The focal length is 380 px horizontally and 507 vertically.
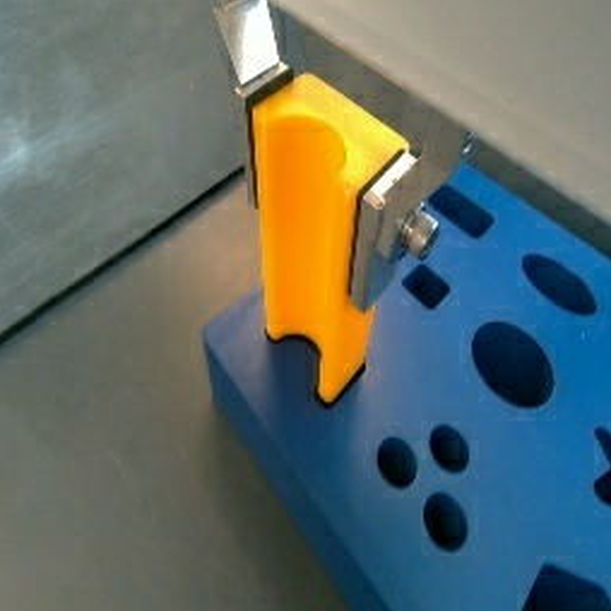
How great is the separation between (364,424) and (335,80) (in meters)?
0.315

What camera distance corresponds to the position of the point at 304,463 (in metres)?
0.169

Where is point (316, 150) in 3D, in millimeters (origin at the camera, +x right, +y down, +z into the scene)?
(4, -41, 132)

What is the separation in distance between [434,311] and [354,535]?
108 mm

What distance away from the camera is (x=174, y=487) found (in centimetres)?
20.9

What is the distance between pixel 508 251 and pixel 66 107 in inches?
12.95

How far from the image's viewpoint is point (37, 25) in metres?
0.273

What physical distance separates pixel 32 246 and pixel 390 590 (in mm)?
277

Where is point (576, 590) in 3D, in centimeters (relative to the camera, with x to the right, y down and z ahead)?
(11.2, 8.9, 15.7)

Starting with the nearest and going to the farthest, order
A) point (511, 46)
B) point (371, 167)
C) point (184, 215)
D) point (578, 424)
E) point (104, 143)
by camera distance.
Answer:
point (511, 46) < point (371, 167) < point (578, 424) < point (104, 143) < point (184, 215)

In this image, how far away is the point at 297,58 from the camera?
0.405 metres

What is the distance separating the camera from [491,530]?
0.159 meters

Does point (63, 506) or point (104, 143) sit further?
point (104, 143)

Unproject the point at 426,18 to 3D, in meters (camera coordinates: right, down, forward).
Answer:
(0.023, -0.042, 0.072)

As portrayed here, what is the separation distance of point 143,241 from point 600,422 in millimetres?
314

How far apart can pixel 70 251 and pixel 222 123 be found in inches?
6.20

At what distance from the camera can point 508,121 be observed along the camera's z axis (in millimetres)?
68

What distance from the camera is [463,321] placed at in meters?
0.217

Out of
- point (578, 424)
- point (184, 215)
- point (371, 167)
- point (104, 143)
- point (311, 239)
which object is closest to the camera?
point (371, 167)

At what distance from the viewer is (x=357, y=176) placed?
0.112 m

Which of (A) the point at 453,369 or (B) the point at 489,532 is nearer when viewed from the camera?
(B) the point at 489,532

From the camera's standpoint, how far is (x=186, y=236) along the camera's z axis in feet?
1.021

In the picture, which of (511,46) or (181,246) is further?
(181,246)
